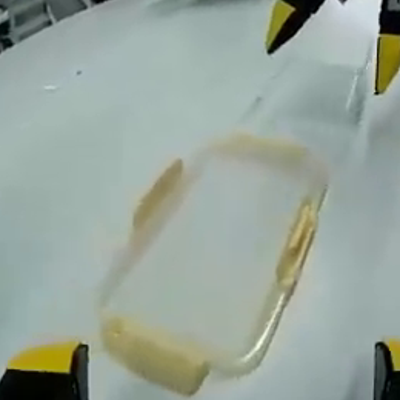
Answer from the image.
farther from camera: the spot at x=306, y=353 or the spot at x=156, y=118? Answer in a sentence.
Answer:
The spot at x=156, y=118 is deeper.
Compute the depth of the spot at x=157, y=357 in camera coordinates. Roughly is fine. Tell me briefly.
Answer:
Close to 0.17 m.
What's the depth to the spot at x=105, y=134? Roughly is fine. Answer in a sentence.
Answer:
That's 0.33 m.
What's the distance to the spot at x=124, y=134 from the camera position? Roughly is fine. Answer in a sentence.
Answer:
The spot at x=124, y=134 sits about 0.33 m away.
